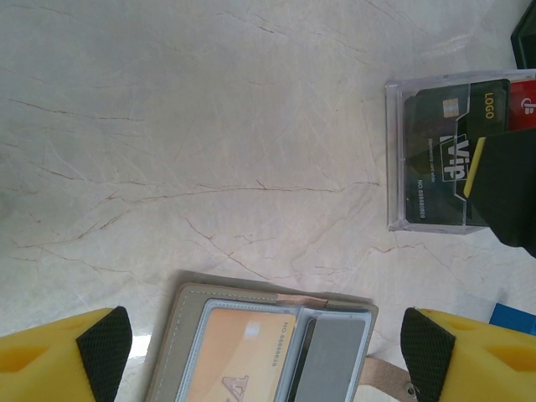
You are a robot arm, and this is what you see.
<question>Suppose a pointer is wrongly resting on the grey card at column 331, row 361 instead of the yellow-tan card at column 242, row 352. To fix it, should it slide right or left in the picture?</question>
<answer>left</answer>
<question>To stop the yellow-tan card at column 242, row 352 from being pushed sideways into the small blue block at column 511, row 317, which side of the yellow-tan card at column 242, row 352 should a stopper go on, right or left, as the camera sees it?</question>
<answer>right</answer>
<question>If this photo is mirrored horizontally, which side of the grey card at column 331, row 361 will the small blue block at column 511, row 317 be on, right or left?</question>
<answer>left</answer>
